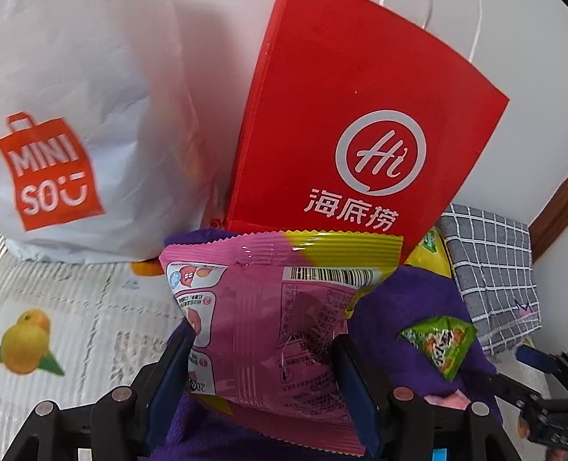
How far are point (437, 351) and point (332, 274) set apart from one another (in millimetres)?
228

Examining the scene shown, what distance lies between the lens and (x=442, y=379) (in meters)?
0.246

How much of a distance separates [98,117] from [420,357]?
36.2cm

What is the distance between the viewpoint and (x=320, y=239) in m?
0.105

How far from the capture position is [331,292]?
0.102 metres

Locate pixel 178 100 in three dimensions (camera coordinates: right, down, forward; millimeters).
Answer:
(-78, -103, 189)

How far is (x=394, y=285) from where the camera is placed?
0.316 metres

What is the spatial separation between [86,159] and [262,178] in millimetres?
141

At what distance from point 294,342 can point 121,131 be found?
15.8 cm

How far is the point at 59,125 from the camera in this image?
128mm

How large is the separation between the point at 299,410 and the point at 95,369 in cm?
17.1

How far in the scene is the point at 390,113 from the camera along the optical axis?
19.8 cm

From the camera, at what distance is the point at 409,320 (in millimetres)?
298

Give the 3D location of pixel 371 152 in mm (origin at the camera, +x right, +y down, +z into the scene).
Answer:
(73, -67, 222)

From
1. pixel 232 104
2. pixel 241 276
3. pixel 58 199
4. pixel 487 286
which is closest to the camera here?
pixel 241 276

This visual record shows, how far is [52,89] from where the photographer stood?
0.107m

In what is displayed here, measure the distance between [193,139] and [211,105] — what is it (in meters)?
0.076

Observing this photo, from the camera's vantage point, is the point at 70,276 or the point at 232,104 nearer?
the point at 70,276

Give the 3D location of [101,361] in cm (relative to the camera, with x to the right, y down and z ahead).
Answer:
(-14.3, 9.9, 16.8)

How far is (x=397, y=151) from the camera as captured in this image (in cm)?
22.2

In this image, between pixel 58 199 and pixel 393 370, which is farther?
pixel 393 370

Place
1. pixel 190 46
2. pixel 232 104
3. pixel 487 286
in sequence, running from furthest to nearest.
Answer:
pixel 487 286 → pixel 232 104 → pixel 190 46

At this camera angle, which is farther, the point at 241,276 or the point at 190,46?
the point at 190,46
